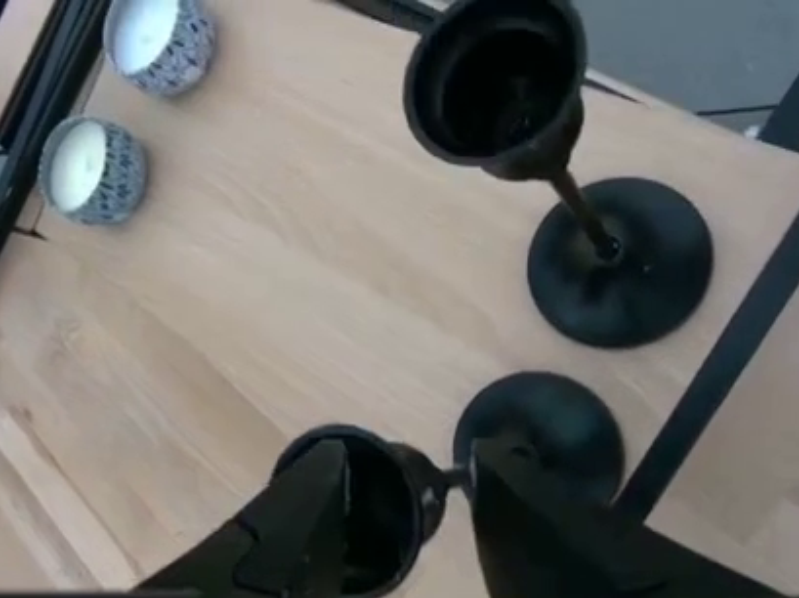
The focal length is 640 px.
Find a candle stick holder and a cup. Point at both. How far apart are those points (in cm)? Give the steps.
Candle stick holder: at (620, 262), depth ≈ 23.2 cm
Cup: at (159, 30), depth ≈ 34.6 cm
Gap across the image ≈ 25.0 cm
Depth gap = 34.6 − 23.2 = 11.4 cm
Distance = √(gap across the image² + depth gap²) = √(25.0² + 11.4²) = 27.5 cm
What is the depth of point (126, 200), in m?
0.37
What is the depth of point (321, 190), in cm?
32.9
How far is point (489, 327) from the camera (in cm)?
28.1
